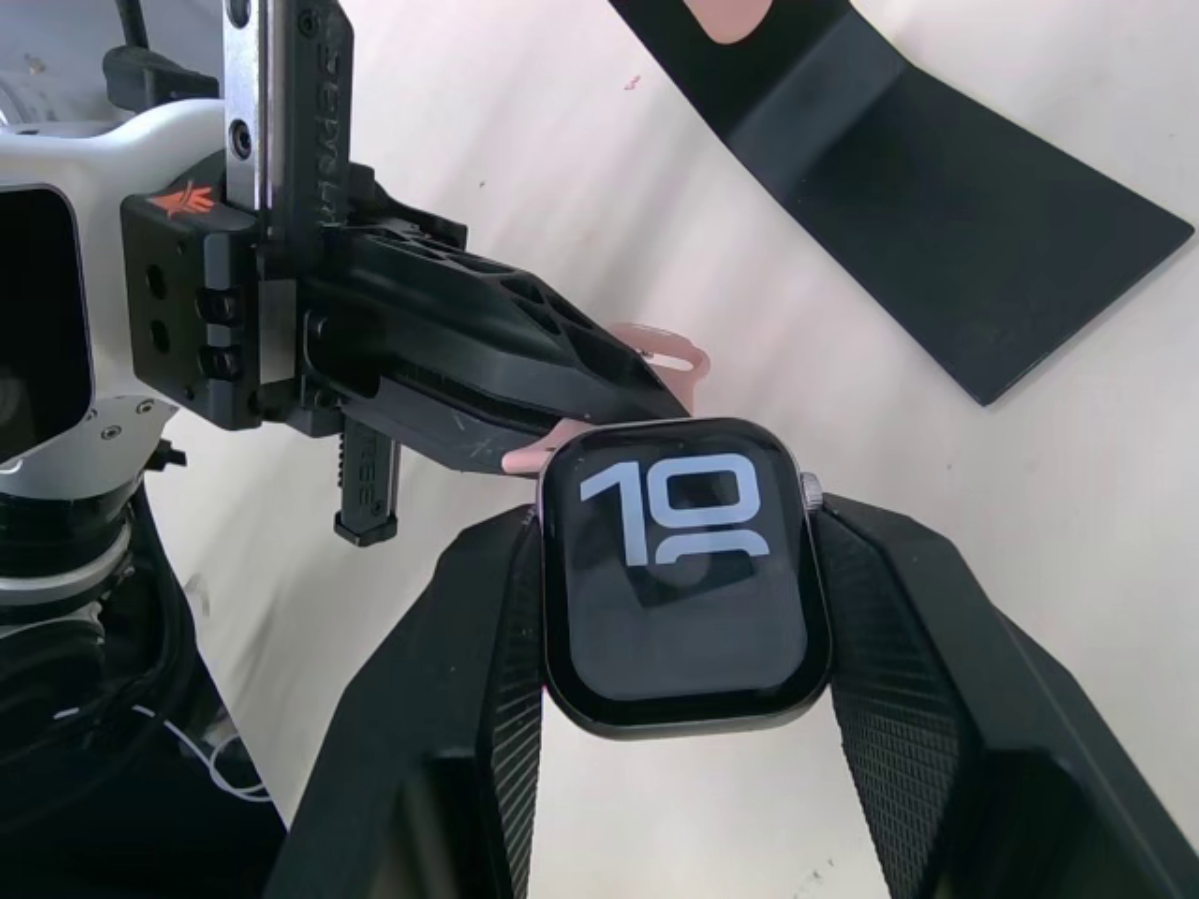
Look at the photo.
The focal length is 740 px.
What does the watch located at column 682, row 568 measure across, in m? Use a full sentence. From the image, the width of the watch located at column 682, row 568 is estimated at 0.033 m.
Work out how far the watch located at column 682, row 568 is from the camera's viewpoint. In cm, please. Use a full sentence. The camera is separated from the watch located at column 682, row 568 by 9.1 cm.
